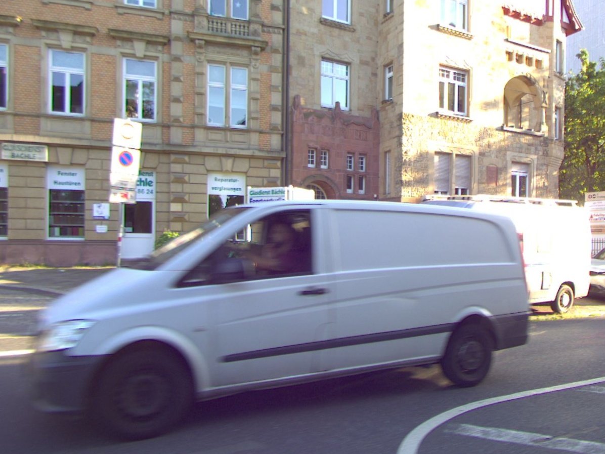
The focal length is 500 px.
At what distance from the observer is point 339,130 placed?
20578mm

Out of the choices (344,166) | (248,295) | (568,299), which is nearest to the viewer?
(248,295)

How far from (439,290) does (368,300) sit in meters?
0.85

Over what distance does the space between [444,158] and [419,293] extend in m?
17.1

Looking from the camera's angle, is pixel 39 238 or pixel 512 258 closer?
pixel 512 258

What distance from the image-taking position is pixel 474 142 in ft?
69.4

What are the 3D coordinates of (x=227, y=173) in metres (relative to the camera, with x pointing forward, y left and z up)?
(19.55, 2.77, 1.93)

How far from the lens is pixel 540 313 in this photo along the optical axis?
551cm

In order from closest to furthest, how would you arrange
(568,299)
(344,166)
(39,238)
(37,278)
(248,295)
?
(248,295) < (568,299) < (37,278) < (39,238) < (344,166)

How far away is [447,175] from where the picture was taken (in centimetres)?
2073

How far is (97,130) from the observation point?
18.5m

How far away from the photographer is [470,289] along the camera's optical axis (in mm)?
5052

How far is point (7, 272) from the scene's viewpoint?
1425 cm

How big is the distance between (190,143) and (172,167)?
1.07 meters

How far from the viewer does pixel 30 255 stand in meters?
18.1

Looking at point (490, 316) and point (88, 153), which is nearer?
point (490, 316)

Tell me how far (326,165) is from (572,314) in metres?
12.1

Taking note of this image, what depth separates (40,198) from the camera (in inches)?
724

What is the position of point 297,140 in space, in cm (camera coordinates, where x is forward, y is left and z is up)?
(1985, 13, 324)

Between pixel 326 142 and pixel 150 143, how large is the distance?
657cm

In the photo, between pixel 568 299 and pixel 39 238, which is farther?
pixel 39 238

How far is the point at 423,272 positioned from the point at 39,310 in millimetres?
7513

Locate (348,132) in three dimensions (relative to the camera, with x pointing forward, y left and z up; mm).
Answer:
(20713, -1959, 3744)
